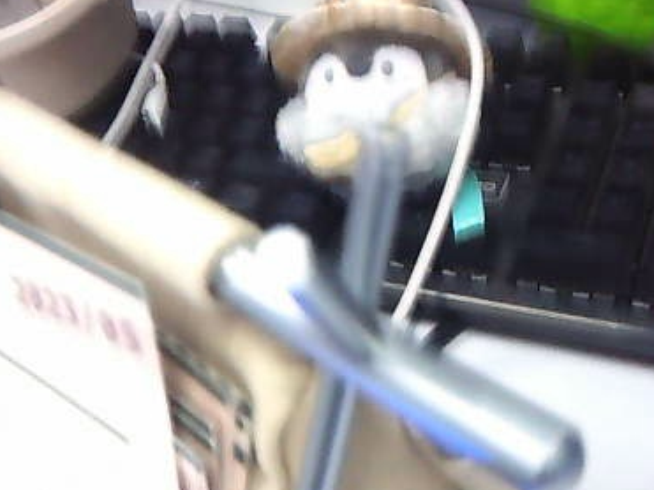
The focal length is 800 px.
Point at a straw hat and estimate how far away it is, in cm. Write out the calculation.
Location: (378, 4)
Opposite edges: (281, 31), (456, 24)
Span in pixels = √((456 − 281)² + (31 − 24)²) = 175 px
Real span ≈ 5.9 cm
Depth = focal length × real span ÷ span in pixels = 800 × 5.9 ÷ 175 = 27.0 cm
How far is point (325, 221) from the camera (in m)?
0.285
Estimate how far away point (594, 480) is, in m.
0.236
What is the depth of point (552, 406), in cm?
25.7
